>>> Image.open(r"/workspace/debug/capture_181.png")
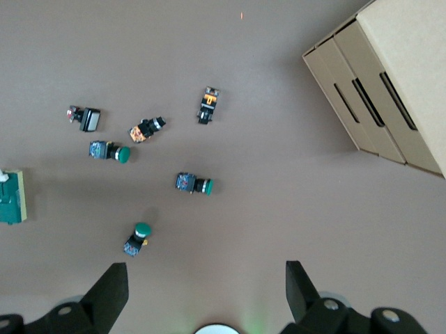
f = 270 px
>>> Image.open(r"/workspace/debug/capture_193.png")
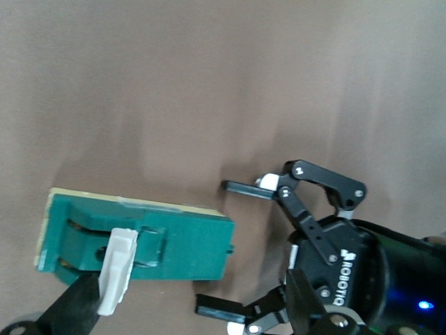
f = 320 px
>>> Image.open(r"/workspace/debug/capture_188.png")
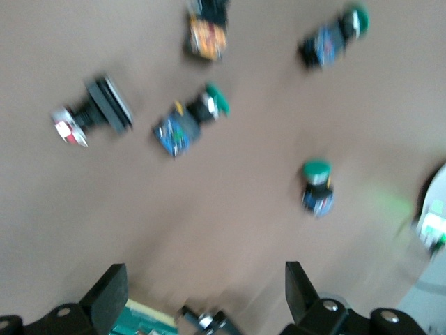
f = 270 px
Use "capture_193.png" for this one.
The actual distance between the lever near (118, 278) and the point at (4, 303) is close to 10.3 centimetres.
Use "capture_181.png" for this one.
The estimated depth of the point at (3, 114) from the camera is 59.4 centimetres.
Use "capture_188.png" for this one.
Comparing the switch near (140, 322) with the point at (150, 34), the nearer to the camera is the point at (150, 34).
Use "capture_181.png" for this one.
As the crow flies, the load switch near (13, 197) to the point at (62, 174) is 11.6 centimetres.
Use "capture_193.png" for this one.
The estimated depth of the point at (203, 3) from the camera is 22.0 centimetres.
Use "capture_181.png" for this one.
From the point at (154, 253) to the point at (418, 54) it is 63.4 centimetres.
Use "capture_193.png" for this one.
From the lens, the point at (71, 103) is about 19.0 centimetres away.
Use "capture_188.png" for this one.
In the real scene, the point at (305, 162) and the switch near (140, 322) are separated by 29.6 centimetres, point to point.
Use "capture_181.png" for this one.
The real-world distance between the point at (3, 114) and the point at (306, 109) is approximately 67.0 centimetres.
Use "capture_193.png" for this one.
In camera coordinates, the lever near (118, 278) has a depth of 14.2 centimetres.
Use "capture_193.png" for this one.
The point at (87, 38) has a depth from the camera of 18.8 centimetres.
